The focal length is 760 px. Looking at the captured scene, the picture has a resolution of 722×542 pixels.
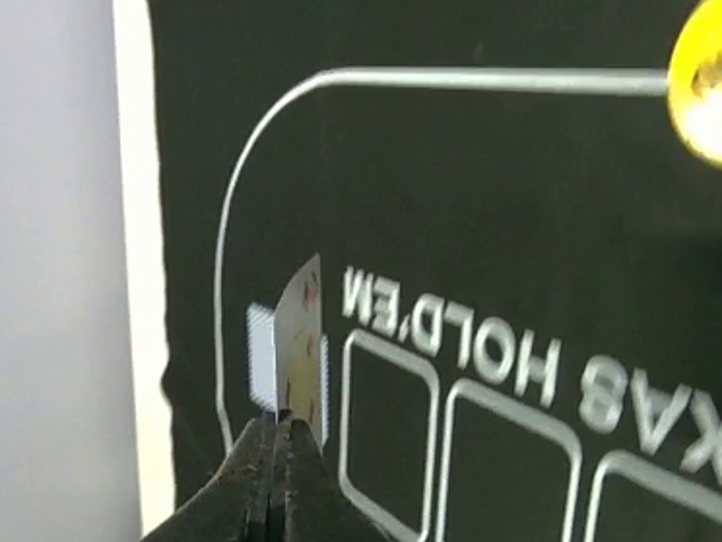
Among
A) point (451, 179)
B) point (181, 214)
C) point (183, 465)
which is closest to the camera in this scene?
point (451, 179)

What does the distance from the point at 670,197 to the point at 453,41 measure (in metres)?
0.113

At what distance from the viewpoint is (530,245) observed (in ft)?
0.958

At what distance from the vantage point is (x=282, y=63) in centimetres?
41.7

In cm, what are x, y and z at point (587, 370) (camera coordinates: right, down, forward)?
(8.1, 3.6, 27.7)

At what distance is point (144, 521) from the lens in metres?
0.720

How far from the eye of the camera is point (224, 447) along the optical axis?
541 millimetres

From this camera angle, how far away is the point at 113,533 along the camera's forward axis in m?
0.774

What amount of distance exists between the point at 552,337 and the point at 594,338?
1.9 centimetres

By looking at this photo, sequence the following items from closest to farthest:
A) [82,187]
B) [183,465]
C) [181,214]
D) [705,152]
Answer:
[705,152], [181,214], [183,465], [82,187]

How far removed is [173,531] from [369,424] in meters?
0.308

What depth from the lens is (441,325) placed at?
1.104 ft

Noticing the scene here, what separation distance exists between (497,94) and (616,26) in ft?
0.176

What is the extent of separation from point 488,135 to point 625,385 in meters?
0.108

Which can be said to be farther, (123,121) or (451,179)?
(123,121)

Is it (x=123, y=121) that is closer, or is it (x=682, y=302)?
(x=682, y=302)

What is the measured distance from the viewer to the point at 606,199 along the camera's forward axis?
0.863 ft

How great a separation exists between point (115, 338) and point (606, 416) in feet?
1.832

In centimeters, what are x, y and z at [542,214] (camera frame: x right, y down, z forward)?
(6.6, -2.0, 28.5)

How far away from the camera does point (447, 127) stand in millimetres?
321

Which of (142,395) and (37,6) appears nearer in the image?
(37,6)

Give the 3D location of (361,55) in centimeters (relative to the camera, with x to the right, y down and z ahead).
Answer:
(0.0, -9.9, 36.0)

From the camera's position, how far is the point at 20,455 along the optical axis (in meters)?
0.693
